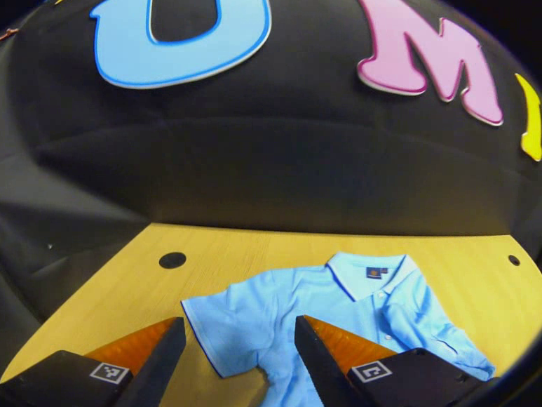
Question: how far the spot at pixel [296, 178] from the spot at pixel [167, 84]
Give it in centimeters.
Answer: 26.5 cm

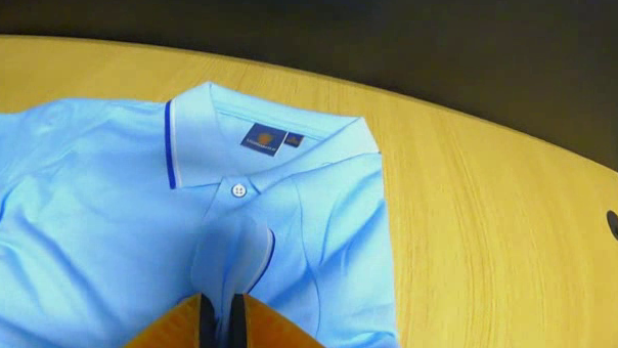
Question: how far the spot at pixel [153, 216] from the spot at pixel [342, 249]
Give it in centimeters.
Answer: 11.5 cm

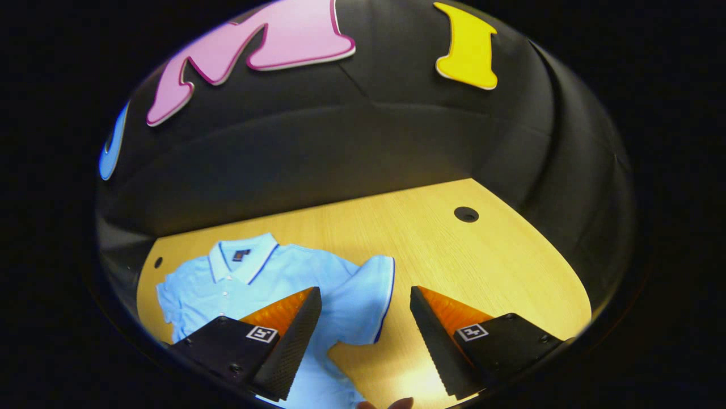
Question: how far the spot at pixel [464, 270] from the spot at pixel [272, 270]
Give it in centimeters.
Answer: 29.5 cm

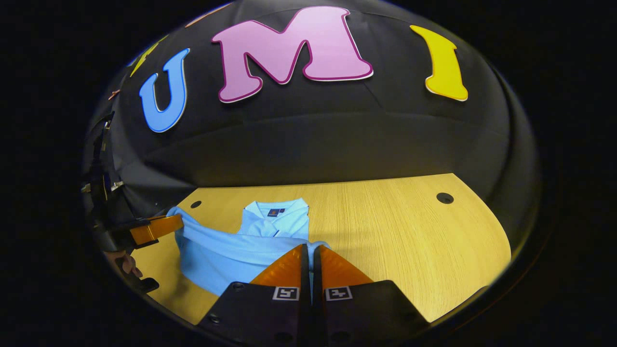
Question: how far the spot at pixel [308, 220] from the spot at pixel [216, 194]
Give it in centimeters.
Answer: 38.7 cm

